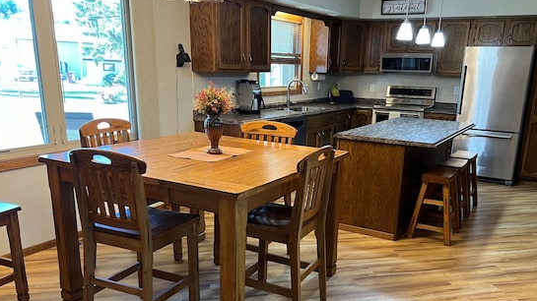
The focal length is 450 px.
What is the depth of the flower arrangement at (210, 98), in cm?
247.3
